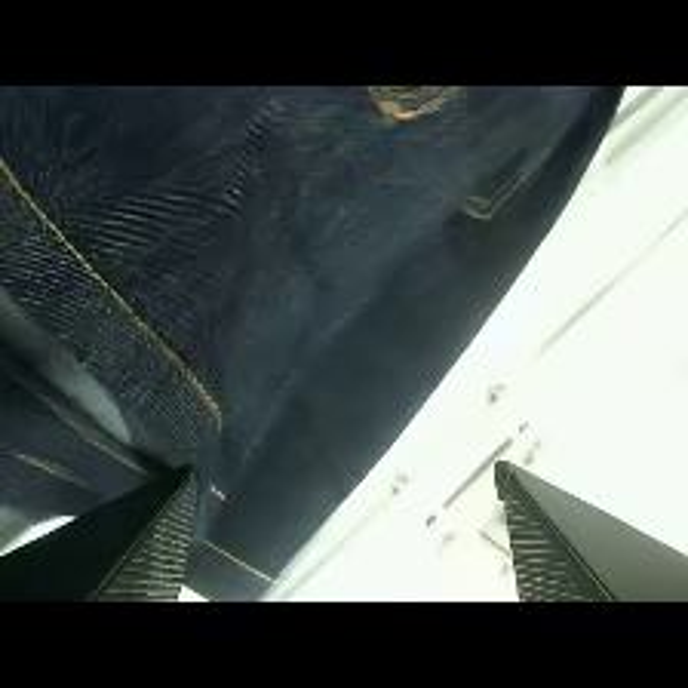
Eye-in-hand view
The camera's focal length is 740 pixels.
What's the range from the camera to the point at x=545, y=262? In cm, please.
The depth is 38.0cm.

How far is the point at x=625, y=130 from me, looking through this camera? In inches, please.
The camera is 14.9in from the point at x=625, y=130.

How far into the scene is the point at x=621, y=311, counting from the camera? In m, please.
It's about 0.446m away.

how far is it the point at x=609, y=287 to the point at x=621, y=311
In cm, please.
Looks like 2.6cm.

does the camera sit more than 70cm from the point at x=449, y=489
no

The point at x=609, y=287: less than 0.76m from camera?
yes

